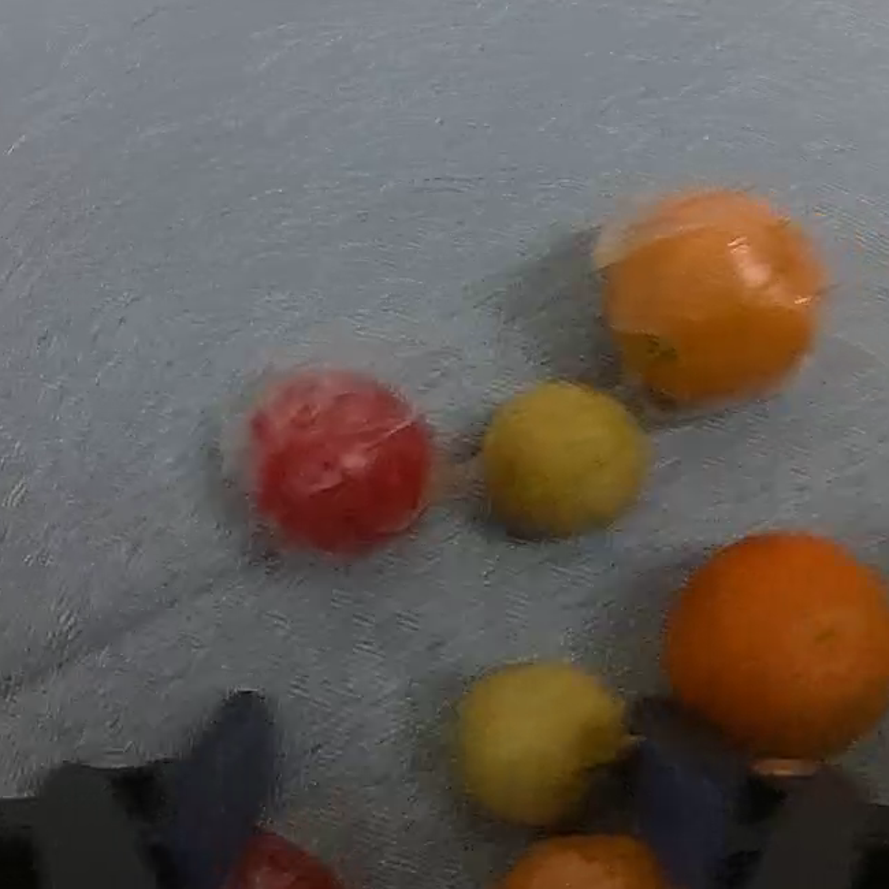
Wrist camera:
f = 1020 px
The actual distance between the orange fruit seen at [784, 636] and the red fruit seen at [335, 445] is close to 72 mm.
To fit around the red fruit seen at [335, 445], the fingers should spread 28 mm.
